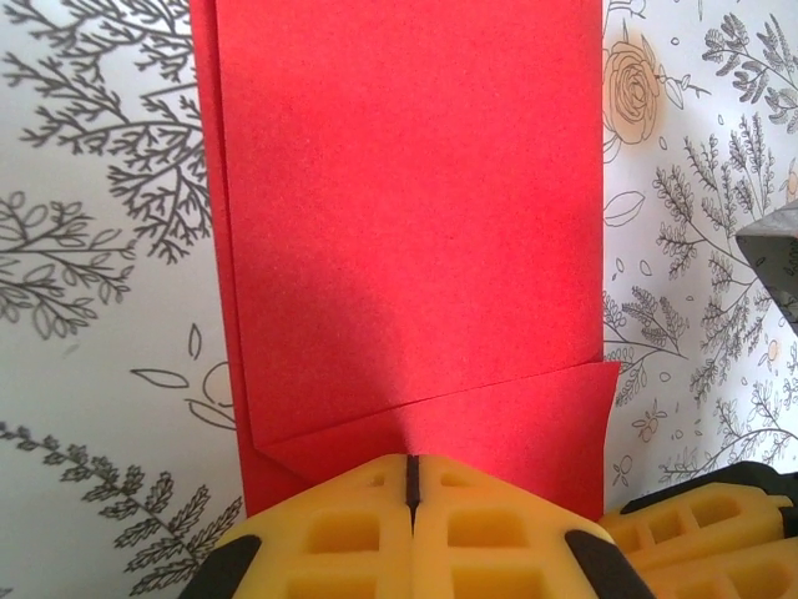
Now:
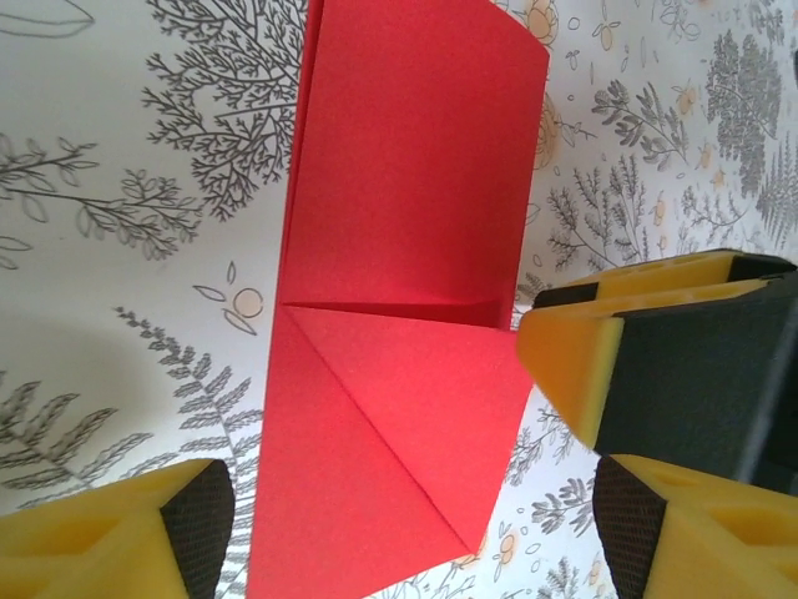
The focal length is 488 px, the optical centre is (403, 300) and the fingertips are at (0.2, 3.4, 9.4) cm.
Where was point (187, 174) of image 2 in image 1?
[102, 192]
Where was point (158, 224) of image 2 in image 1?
[58, 278]
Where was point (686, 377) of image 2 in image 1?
out of view
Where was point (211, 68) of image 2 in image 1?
[126, 16]
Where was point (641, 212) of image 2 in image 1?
[770, 190]
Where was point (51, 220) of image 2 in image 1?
out of view
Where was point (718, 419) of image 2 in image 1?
out of view
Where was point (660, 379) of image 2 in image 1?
out of view
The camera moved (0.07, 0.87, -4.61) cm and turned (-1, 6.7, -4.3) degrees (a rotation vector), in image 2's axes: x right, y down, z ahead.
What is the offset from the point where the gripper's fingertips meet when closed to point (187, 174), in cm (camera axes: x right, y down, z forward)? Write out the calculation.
Match in image 1: (102, 192)
Lens distortion: small
Without the rotation = (102, 192) rotated by (1, -6.7, 4.3) degrees = (26, 147)
Shift in x = 26 - 187 = -161 px
Pixels from centre = 26 - 403 = -377 px
Depth = (focal length * move right - pixels from centre * move ahead) / shift = (488 * 0.07 - (-377) * (-4.61)) / (-161) = (34.16 - 1737.97) / (-161) = -1703.81 / (-161) = 10.6 cm
Right of the camera = (x - centre x) * depth / focal length = (187 - 403) * 10.6 / 488 = -4.7 cm
Down from the camera = (y - centre y) * depth / focal length = (174 - 300) * 10.6 / 488 = -2.7 cm
Offset = (right, down, depth) - fingertips = (-4.7, -2.7, 10.6) - (0.2, 3.4, 9.4) = (-4.9, -6.1, 1.2) cm
Would the fingertips close on that exact spot? no
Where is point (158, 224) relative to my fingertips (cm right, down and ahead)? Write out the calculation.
Match in image 1: (58, 278)
Lens distortion: small
Without the rotation = (58, 278) rotated by (1, -6.7, 4.3) degrees = (-33, 236)
Shift in x = -33 - 158 = -191 px
Pixels from centre = -33 - 403 = -436 px
Depth = (focal length * move right - pixels from centre * move ahead) / shift = (488 * 0.07 - (-436) * (-4.61)) / (-191) = (34.16 - 2009.96) / (-191) = -1975.8 / (-191) = 10.3 cm
Right of the camera = (x - centre x) * depth / focal length = (158 - 403) * 10.3 / 488 = -5.2 cm
Down from the camera = (y - centre y) * depth / focal length = (224 - 300) * 10.3 / 488 = -1.6 cm
Offset = (right, down, depth) - fingertips = (-5.2, -1.6, 10.3) - (0.2, 3.4, 9.4) = (-5.4, -5.0, 0.9) cm
Would the fingertips close on that exact spot? no
